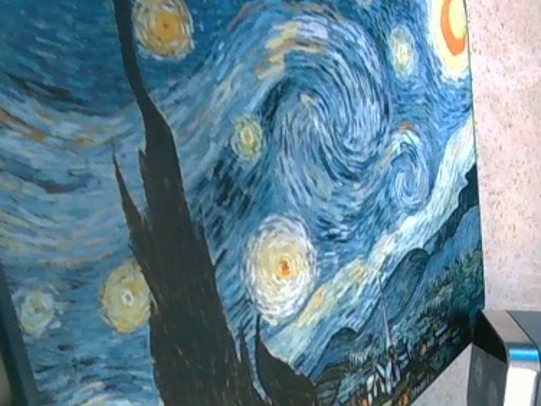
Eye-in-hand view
- Need depth of the surface at (206, 305) from the camera.
a) 0.218 m
b) 0.053 m
c) 0.107 m
- c) 0.107 m
- The painted box located at (223, 241) — depth?
a) 0.111 m
b) 0.181 m
- a) 0.111 m
- Of the surface at (517, 10) and the surface at (276, 235), which is a longer way from the camera?
a) the surface at (517, 10)
b) the surface at (276, 235)
- a) the surface at (517, 10)
- I'm trying to figure out if the surface at (17, 308) or the surface at (505, 10) is closer to the camera. Which?
a) the surface at (17, 308)
b) the surface at (505, 10)
- a) the surface at (17, 308)
